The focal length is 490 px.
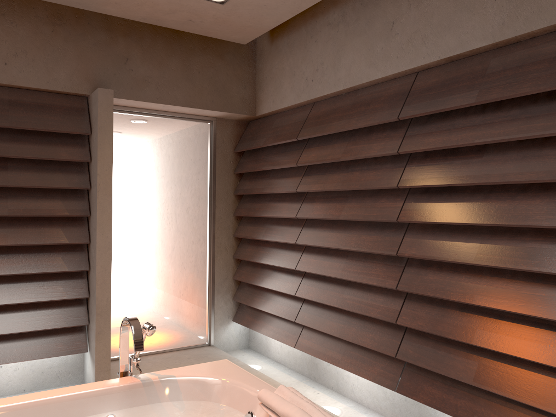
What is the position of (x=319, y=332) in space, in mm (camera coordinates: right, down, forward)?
(292, 870, 3401)

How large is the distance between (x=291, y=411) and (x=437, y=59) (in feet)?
6.33

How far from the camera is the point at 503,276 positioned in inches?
88.2

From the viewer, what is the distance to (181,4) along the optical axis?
3.09 m

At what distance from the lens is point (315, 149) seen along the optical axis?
3.42 m

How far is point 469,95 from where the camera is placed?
7.69ft

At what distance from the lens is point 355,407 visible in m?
3.13

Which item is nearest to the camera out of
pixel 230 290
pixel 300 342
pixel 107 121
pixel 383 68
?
pixel 383 68

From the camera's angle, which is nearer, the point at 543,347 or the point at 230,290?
the point at 543,347

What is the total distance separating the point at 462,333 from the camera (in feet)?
7.73

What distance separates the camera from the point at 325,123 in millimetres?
3303

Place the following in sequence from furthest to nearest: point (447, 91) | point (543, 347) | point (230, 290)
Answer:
point (230, 290) > point (447, 91) > point (543, 347)

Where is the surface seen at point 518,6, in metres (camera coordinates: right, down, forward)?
(1.09, -0.91, 2.19)

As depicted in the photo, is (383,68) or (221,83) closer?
(383,68)

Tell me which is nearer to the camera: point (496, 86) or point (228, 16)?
point (496, 86)

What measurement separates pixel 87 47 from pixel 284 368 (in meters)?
2.83

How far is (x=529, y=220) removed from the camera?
81.5 inches

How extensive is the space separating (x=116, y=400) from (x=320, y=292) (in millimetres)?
1701

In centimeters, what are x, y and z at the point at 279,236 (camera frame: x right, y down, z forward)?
(1, 22, 373)

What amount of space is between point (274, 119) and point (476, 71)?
192cm

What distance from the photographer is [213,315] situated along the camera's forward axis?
4257 mm

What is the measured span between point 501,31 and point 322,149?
1376 mm

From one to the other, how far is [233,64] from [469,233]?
8.23 feet
